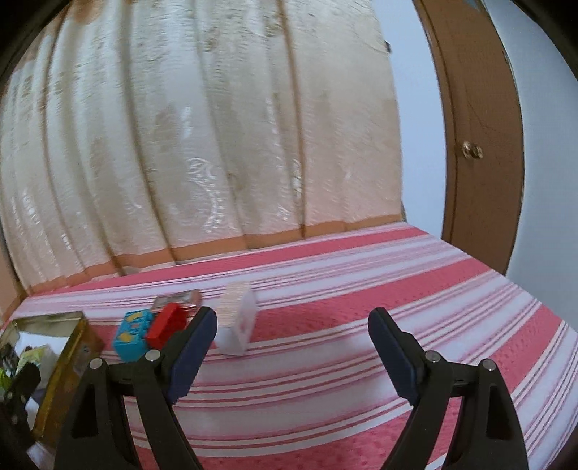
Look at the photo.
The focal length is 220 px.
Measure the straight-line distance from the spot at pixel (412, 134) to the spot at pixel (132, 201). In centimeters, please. 68.3 centimeters
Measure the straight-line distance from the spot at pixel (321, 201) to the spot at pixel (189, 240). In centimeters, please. 27.3 centimeters
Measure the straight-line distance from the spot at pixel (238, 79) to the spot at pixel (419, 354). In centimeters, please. 43.6 centimeters
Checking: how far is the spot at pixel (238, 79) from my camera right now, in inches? 11.8 inches
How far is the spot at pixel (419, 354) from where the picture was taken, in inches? 2.7 inches
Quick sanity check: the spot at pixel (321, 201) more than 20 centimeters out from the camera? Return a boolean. true
